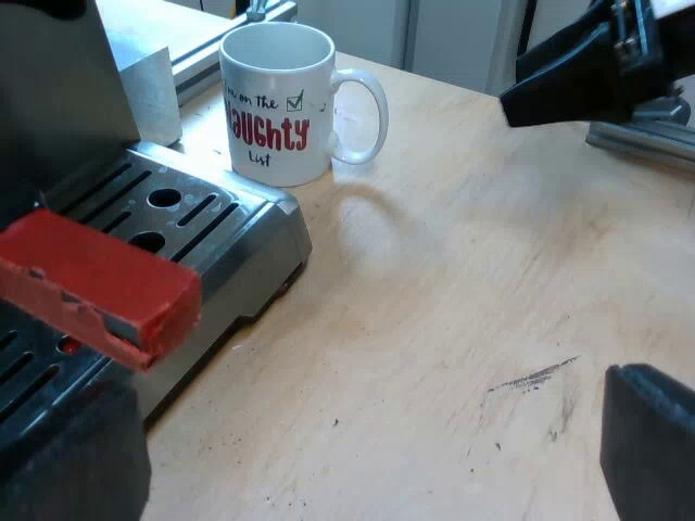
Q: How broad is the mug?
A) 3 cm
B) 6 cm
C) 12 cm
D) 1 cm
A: C
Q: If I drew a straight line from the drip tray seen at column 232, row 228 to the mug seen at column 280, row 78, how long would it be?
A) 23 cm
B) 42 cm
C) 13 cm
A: C
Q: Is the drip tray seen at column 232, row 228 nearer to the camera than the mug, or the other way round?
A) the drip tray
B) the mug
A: A
